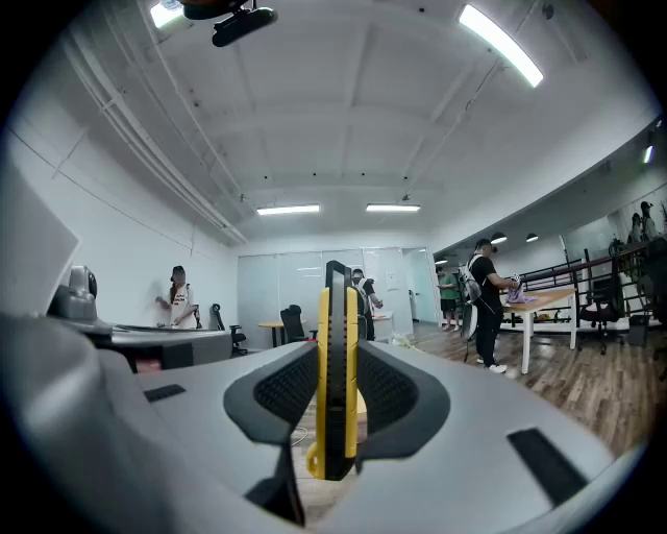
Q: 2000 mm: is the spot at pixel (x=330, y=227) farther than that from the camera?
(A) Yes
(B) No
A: A
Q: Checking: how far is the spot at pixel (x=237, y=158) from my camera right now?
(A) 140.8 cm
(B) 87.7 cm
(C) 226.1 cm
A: C
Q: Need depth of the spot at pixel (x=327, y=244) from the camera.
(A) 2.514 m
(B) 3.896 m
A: B
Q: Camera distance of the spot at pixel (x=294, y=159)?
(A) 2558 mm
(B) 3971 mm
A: A
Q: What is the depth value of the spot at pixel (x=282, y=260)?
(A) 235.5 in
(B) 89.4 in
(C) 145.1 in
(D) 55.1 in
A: C
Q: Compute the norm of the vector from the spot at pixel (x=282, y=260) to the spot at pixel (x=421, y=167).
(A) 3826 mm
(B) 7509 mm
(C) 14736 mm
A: A
